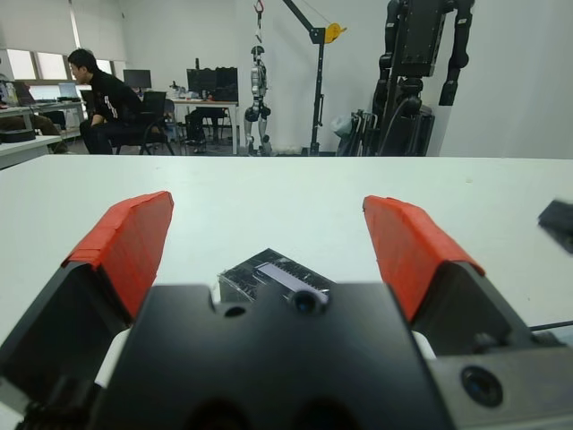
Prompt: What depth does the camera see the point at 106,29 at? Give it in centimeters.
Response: Maybe 379.3 cm.

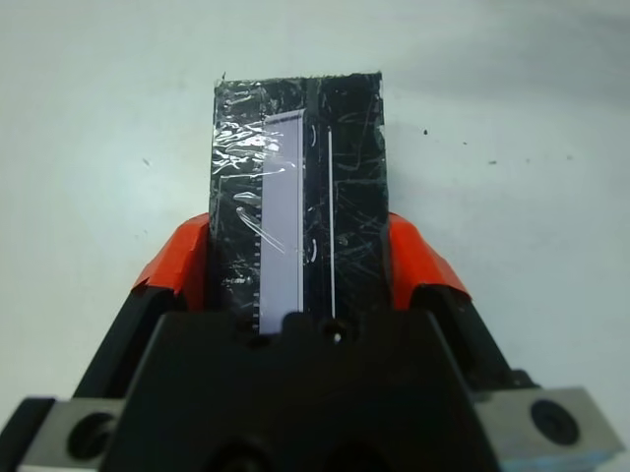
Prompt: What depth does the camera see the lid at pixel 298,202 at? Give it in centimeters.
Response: Maybe 10.3 cm.

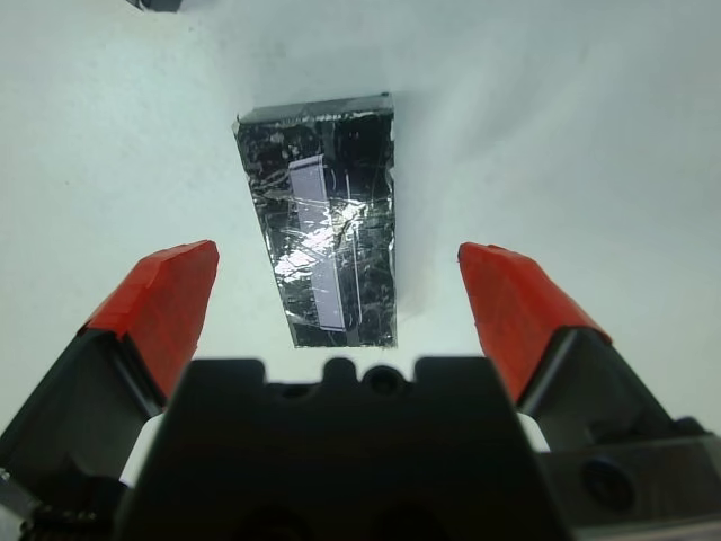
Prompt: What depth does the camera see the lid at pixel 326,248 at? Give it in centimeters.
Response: Maybe 15.4 cm.

